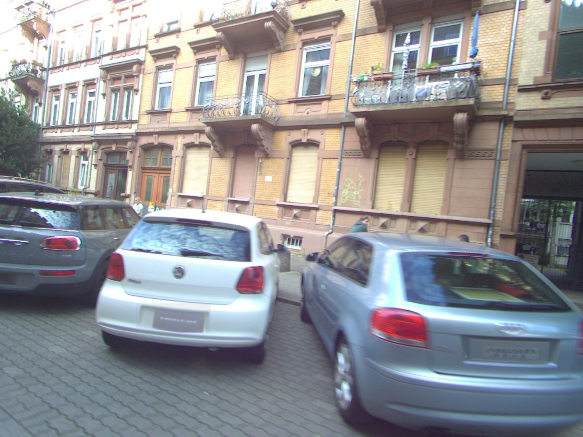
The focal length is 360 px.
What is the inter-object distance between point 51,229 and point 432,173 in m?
9.69

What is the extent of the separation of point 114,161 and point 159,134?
4751 millimetres

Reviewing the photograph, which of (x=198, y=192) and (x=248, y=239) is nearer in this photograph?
(x=248, y=239)

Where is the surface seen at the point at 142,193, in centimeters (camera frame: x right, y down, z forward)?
(-750, -123, 1807)

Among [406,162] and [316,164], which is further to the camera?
[316,164]

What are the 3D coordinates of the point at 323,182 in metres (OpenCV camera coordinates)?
(1.11, -1.21, 12.59)

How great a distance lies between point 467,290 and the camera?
2764 mm

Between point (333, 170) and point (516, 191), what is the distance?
17.7 feet

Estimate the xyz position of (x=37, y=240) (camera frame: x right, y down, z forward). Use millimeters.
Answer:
(-3031, 254, 4260)

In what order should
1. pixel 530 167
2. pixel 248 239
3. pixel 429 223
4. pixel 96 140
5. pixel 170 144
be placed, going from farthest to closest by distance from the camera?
pixel 96 140
pixel 170 144
pixel 530 167
pixel 429 223
pixel 248 239

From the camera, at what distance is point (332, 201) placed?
12.4 metres

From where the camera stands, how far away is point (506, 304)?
94.9 inches

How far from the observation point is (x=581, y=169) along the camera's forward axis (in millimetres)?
11328

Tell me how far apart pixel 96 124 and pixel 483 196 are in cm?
1926

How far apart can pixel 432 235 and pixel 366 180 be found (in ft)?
8.57

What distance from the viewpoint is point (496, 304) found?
240 centimetres

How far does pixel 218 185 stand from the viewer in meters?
15.1

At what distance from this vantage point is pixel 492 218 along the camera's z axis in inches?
389

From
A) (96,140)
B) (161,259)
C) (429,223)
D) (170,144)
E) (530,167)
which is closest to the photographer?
(161,259)

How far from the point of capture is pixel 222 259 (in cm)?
321

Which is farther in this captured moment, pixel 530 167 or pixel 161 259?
pixel 530 167

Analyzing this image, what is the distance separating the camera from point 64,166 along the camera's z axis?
21936mm

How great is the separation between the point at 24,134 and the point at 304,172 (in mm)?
17026
